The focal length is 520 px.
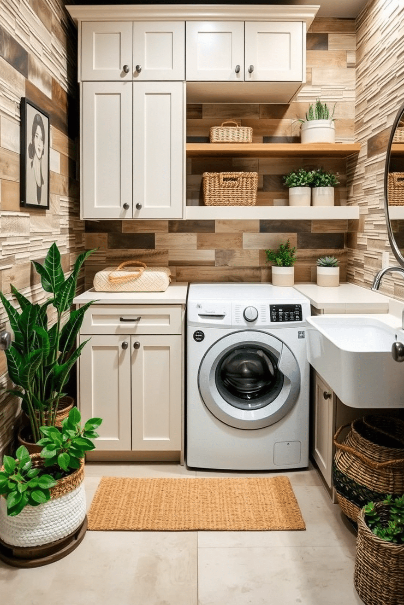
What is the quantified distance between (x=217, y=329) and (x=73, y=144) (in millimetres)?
1473

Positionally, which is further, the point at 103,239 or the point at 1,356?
the point at 103,239

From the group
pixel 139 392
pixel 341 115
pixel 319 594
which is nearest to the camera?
pixel 319 594

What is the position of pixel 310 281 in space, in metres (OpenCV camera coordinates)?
(0.72, -0.14, 3.45)

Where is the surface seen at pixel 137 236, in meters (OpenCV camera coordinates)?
(-0.42, -0.43, 3.38)

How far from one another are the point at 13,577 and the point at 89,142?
85.1 inches

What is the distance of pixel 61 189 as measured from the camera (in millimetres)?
2879

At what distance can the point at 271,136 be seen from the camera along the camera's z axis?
10.9 feet

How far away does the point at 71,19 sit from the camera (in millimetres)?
3013

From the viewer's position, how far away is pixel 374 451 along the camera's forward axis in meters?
2.00

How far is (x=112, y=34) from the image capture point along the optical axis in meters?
2.88

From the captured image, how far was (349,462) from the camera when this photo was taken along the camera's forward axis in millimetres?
2073

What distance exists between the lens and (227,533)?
88.2 inches

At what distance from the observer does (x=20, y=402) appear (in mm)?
2345

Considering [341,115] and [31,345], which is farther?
[341,115]

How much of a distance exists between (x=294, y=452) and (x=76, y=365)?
1.29 meters

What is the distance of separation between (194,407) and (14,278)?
1.12 metres

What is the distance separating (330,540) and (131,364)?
127 cm

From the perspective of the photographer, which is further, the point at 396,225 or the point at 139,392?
the point at 139,392

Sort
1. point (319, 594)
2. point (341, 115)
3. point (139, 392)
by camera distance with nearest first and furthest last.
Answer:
point (319, 594)
point (139, 392)
point (341, 115)

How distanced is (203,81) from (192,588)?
248 centimetres

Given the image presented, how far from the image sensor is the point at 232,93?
3.12 metres

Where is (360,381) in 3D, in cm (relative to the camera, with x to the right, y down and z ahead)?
(57, 28, 187)
